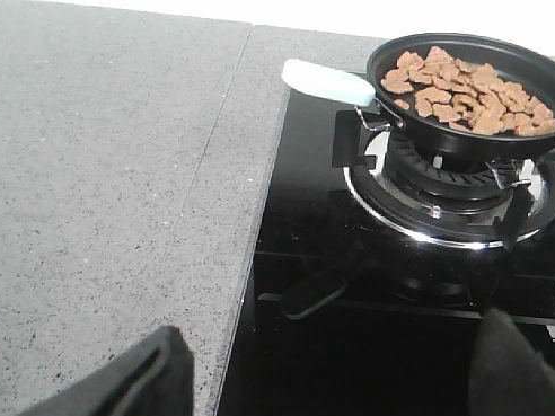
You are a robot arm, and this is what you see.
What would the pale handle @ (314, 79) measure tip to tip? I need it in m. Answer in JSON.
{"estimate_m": 0.062}
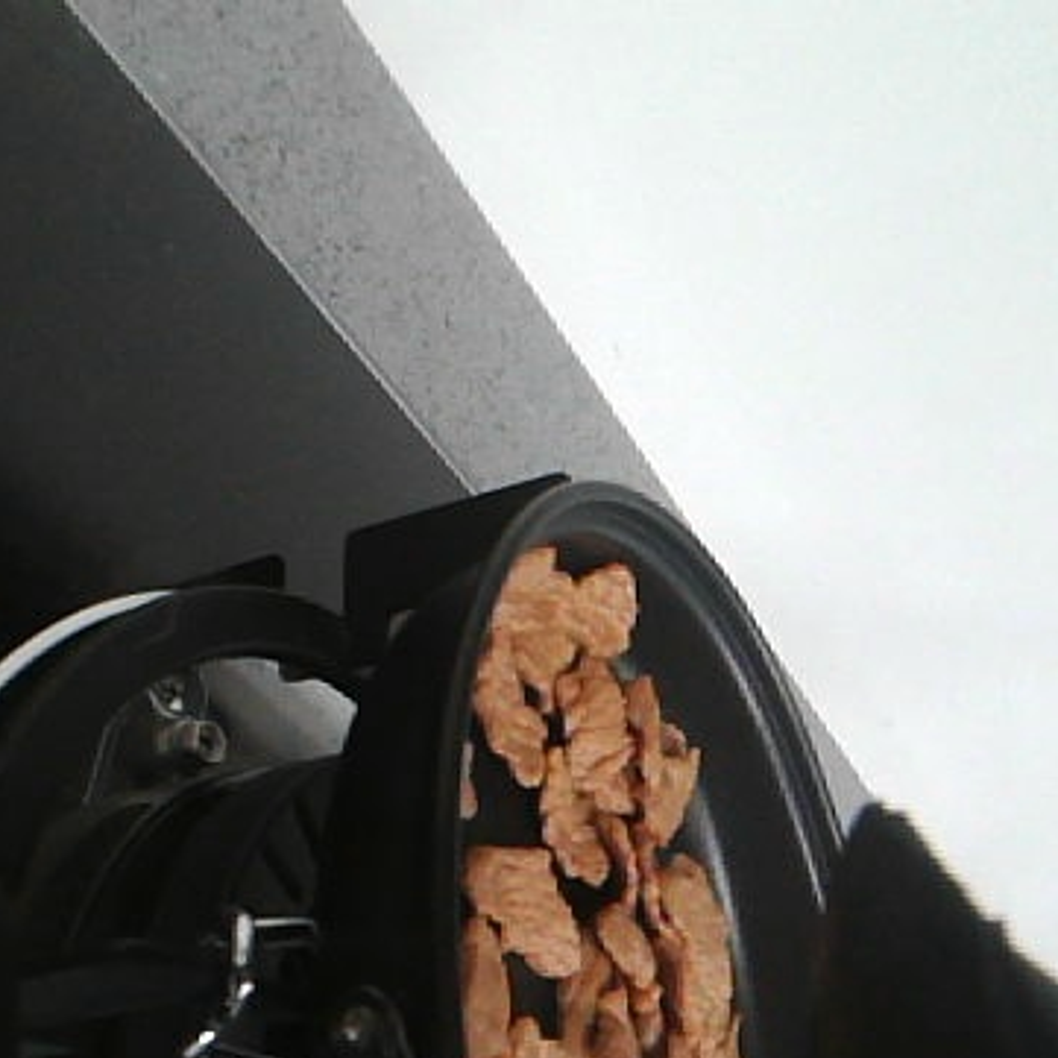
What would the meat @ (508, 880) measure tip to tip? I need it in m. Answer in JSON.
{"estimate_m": 0.022}
